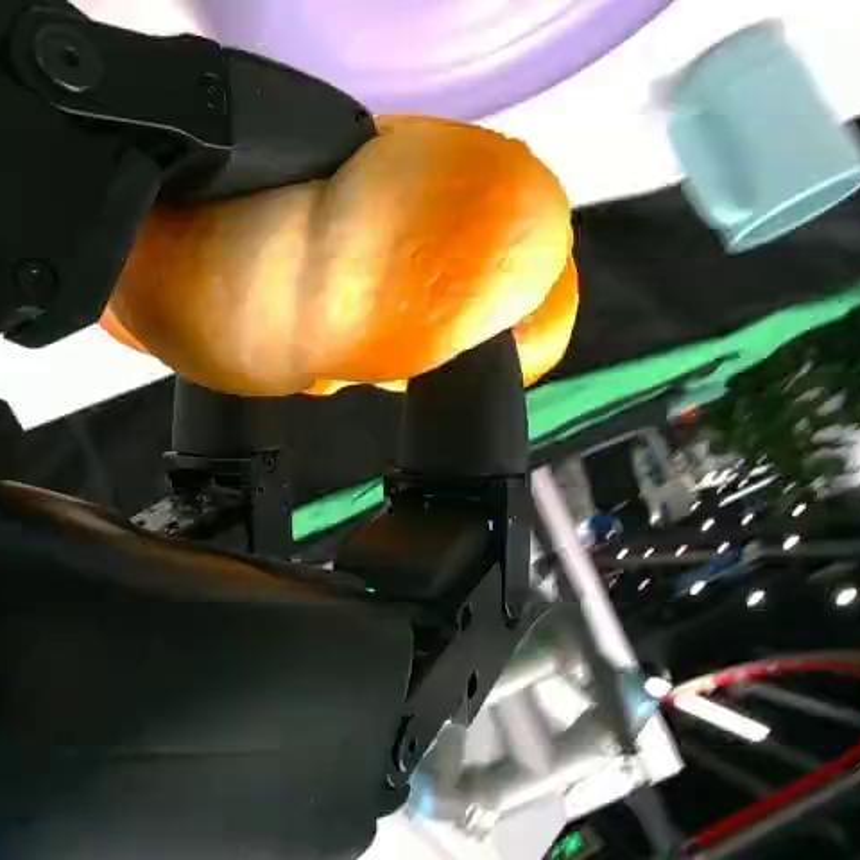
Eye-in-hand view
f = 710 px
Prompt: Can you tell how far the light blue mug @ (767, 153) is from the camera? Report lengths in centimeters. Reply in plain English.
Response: The light blue mug @ (767, 153) lies at roughly 35.9 cm from the camera.

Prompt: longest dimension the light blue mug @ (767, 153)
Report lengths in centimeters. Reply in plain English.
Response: The physical length of the light blue mug @ (767, 153) comes to roughly 11.3 cm.

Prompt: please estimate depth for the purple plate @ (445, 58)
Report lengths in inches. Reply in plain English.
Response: In camera coordinates, the purple plate @ (445, 58) has a depth of 10.6 in.

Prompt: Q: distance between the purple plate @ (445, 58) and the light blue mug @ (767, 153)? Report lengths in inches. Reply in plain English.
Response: Measured point to point, the purple plate @ (445, 58) and the light blue mug @ (767, 153) are 7.6 in apart.

